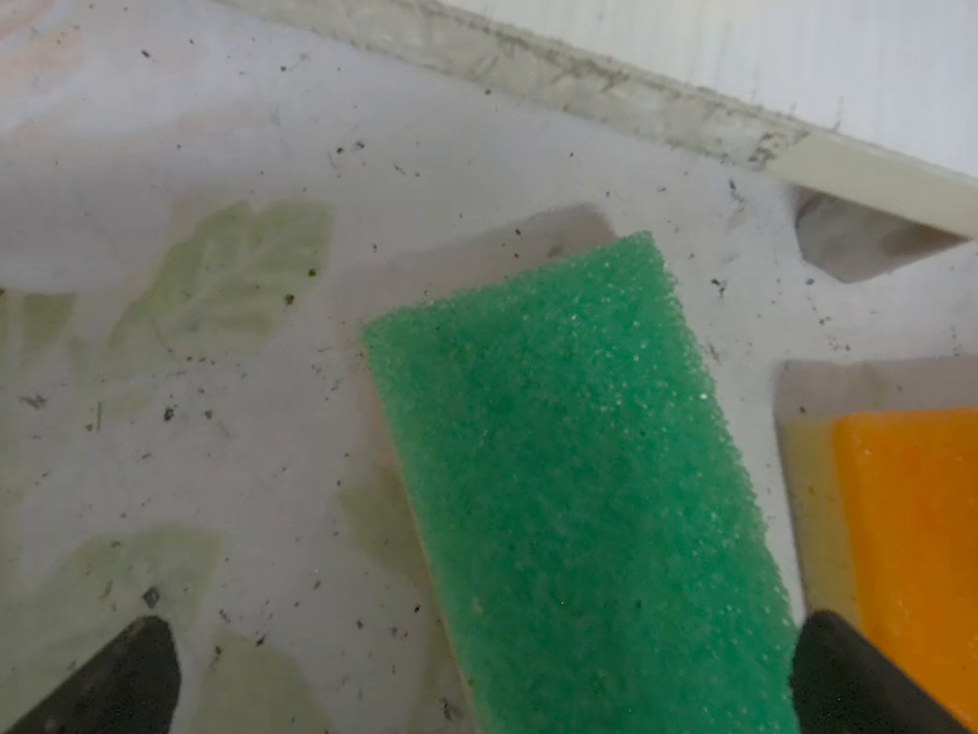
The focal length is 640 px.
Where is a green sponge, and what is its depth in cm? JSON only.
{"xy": [591, 528], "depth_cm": 12.5}
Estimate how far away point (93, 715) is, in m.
0.08
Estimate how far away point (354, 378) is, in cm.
14.4
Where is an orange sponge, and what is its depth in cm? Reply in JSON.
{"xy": [956, 523], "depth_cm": 14.0}
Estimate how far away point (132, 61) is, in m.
0.15
